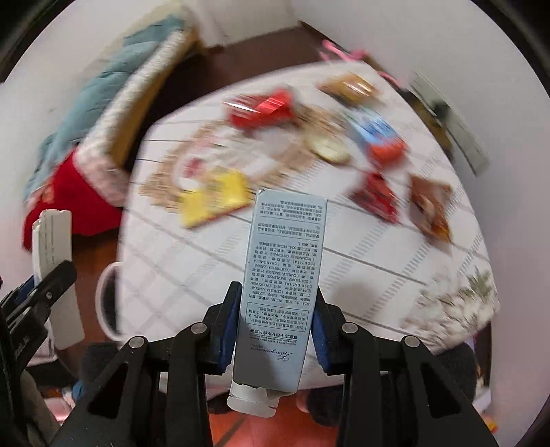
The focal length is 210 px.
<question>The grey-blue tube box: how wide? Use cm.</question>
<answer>~3.5 cm</answer>
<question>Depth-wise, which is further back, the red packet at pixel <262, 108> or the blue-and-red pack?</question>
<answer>the red packet</answer>
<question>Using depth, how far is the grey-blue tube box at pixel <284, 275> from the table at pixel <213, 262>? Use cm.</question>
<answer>~17.8 cm</answer>
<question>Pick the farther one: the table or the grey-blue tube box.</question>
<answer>the table</answer>
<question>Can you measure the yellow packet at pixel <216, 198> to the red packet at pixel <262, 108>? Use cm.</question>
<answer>~14.6 cm</answer>
